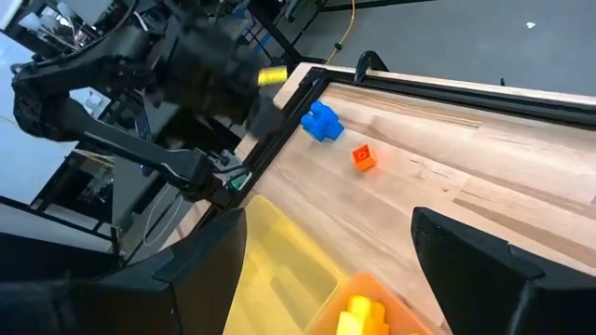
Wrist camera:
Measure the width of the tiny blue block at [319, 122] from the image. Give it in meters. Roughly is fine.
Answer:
0.07 meters
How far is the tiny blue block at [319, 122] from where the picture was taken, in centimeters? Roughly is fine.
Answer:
59 centimeters
